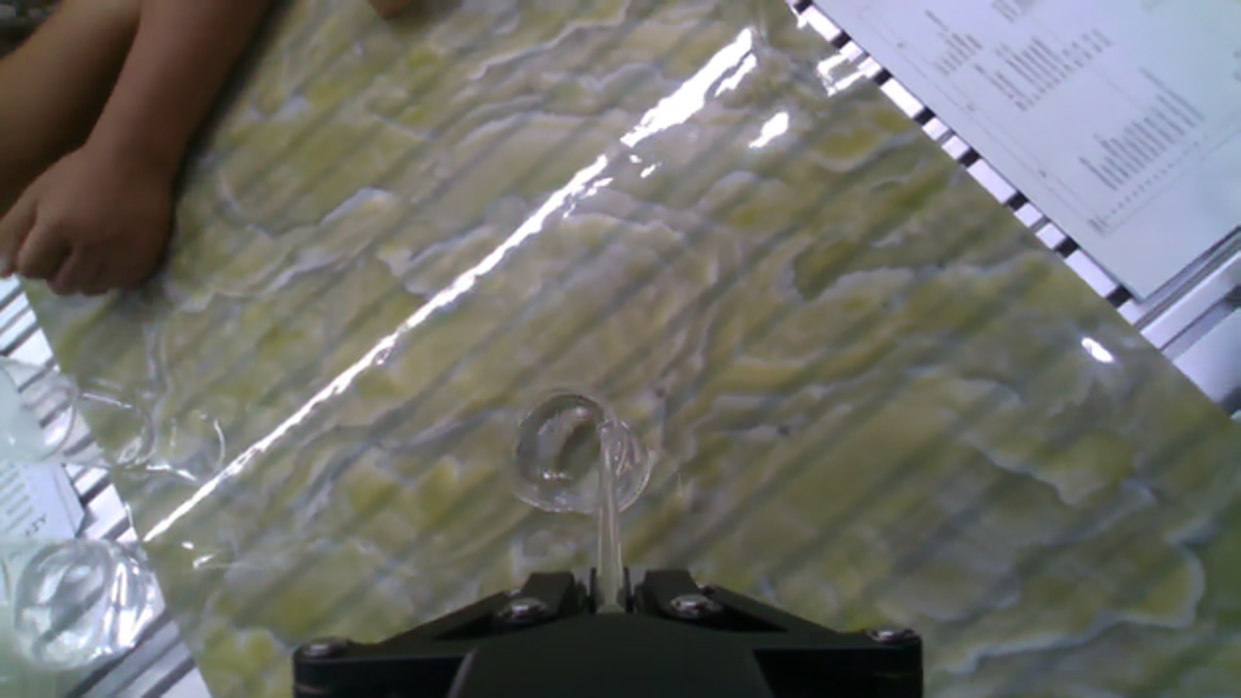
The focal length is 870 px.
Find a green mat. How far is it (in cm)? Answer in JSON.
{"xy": [854, 388], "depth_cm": 52.6}
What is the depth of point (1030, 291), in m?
0.513
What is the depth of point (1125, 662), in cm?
45.4
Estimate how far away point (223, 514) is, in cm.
62.6
